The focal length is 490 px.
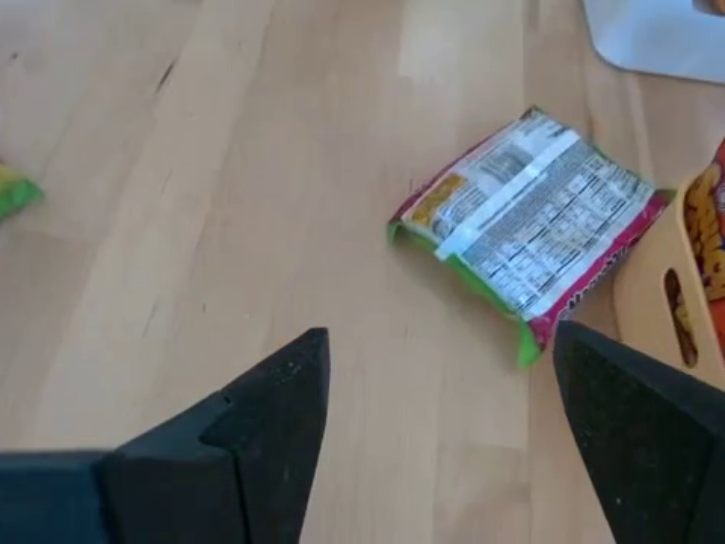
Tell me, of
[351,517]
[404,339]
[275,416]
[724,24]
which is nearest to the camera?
[275,416]

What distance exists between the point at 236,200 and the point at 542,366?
0.640 ft

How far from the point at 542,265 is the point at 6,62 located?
33.7 centimetres

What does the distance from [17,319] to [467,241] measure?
0.737 feet

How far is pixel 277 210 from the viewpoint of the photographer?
0.285 meters

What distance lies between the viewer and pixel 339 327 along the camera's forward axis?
0.259 meters

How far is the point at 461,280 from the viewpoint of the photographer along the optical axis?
0.279 m

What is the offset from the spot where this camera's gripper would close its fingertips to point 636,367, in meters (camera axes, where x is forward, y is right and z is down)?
(-0.030, 0.029, -0.002)

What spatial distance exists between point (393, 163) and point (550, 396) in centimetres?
16.5

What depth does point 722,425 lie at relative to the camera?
2.36 inches

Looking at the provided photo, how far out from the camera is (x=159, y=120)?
301 mm

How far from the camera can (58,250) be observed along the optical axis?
260 mm

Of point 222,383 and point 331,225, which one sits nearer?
point 222,383

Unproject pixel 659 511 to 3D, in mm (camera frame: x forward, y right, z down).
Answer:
(66, 42, 34)

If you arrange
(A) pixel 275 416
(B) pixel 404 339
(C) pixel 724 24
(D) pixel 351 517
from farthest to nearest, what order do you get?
(C) pixel 724 24, (B) pixel 404 339, (D) pixel 351 517, (A) pixel 275 416

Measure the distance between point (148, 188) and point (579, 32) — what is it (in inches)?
13.57

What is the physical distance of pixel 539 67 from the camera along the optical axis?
36.1cm

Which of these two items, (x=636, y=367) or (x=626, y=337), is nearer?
(x=636, y=367)

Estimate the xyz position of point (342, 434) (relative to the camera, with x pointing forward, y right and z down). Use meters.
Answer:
(0.237, -0.010, 0.078)

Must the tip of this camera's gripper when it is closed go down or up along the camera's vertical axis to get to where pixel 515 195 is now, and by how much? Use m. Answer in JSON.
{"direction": "up", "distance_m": 0.060}

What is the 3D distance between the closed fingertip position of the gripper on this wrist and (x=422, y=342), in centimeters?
15.5

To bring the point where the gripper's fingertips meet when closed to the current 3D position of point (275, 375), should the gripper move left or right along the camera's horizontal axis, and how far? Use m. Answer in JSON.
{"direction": "left", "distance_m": 0.031}

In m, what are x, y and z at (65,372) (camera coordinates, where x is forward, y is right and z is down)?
(0.236, -0.139, 0.047)

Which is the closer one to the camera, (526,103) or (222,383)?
(222,383)

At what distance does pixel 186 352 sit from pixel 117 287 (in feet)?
0.166

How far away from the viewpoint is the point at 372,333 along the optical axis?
10.24 inches

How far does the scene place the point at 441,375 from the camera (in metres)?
0.255
